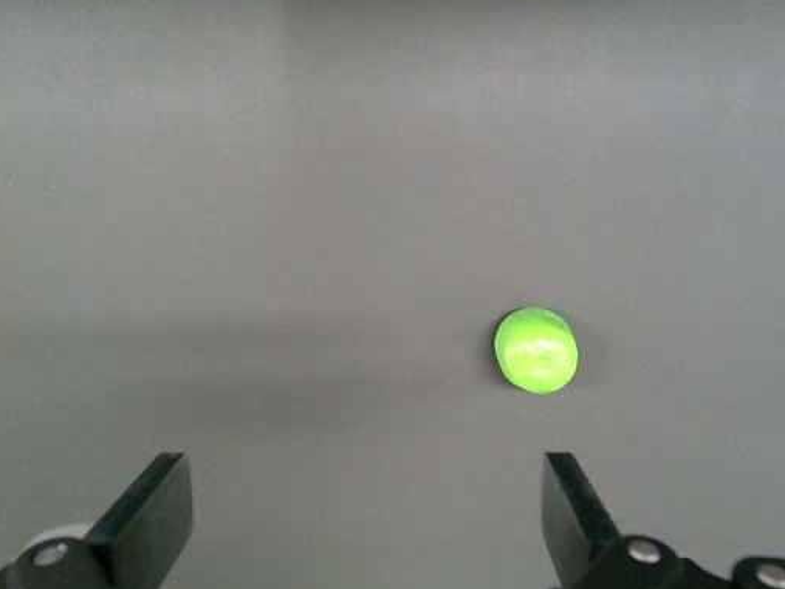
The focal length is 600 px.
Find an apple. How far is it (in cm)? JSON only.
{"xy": [536, 349], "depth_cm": 53.2}
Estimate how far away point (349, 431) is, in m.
0.625
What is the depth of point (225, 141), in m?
0.576
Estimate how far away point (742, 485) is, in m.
0.622
